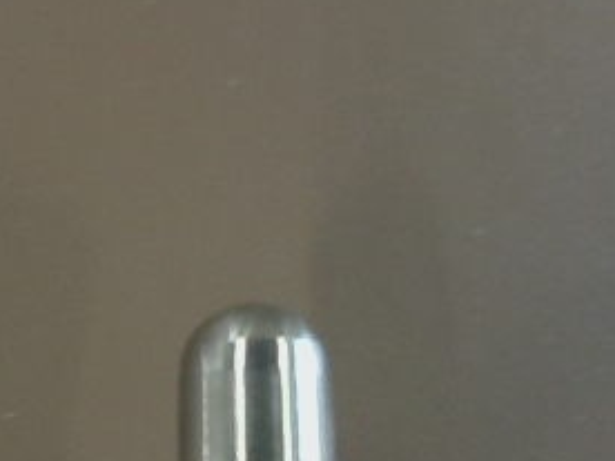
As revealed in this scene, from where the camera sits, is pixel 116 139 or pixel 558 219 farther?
pixel 558 219

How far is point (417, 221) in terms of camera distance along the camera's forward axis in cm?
23.2

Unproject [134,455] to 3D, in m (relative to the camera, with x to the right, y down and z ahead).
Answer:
(-0.036, 0.047, 0.211)

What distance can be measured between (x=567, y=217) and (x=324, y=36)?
0.068 meters

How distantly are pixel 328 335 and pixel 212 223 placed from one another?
0.113 ft

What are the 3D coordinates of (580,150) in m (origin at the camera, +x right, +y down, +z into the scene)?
(0.061, -0.018, 0.244)

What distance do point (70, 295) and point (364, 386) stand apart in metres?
0.066

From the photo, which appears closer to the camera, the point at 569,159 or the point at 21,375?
the point at 21,375

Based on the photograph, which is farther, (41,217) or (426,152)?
(426,152)

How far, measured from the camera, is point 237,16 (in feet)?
0.752

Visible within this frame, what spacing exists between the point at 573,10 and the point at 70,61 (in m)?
0.116

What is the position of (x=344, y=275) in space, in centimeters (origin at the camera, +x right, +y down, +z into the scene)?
(0.8, 1.0, 22.7)

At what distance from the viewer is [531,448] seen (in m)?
0.232

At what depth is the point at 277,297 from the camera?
0.222 meters

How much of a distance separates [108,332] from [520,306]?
9.1 cm

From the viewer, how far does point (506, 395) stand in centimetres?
23.2

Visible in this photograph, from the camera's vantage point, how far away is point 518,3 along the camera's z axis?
24.5 centimetres

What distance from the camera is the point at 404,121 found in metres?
0.235

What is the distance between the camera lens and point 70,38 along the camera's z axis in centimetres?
22.0

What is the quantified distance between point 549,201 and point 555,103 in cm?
2.3

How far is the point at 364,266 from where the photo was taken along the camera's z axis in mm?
228
